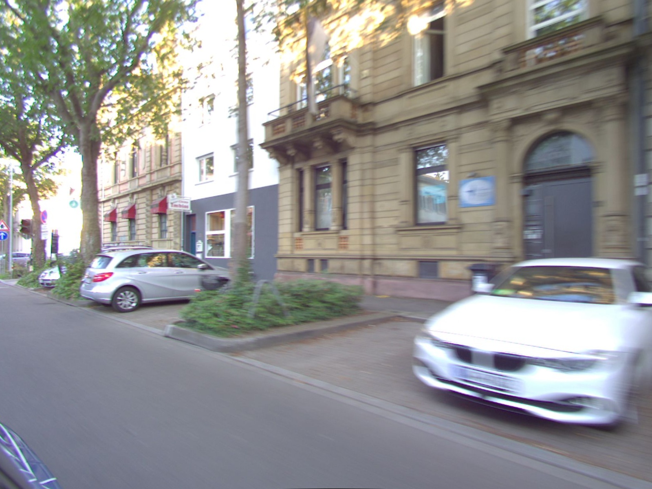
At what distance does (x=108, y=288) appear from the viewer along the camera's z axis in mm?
10110

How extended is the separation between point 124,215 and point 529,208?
962 inches

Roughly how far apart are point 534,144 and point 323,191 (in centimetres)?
749

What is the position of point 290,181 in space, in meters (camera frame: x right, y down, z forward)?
(-1.30, -2.23, 15.00)

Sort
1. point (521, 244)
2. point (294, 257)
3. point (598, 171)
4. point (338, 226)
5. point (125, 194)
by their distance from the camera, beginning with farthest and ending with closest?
point (125, 194), point (294, 257), point (338, 226), point (521, 244), point (598, 171)

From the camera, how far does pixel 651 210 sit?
757 centimetres

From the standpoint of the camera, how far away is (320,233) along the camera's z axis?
13.8 m

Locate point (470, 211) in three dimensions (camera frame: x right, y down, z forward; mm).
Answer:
(3658, -813, 10206)

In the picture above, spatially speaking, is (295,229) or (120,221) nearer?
(295,229)

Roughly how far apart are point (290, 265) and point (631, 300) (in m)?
11.8

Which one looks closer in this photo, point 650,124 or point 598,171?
point 650,124

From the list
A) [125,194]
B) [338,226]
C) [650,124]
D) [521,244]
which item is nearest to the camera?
[650,124]

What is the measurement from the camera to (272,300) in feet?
23.8

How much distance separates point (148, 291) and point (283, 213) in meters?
5.93

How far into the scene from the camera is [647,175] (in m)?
7.56

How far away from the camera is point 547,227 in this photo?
9.09 meters

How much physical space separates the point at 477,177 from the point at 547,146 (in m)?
1.65

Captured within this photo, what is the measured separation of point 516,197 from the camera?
9.34 metres

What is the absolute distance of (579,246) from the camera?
861 centimetres

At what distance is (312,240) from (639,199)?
30.4ft

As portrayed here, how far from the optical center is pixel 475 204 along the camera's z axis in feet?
33.3

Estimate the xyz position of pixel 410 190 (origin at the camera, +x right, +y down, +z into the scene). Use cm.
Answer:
(243, -150, 1153)

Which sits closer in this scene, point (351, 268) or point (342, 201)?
point (351, 268)
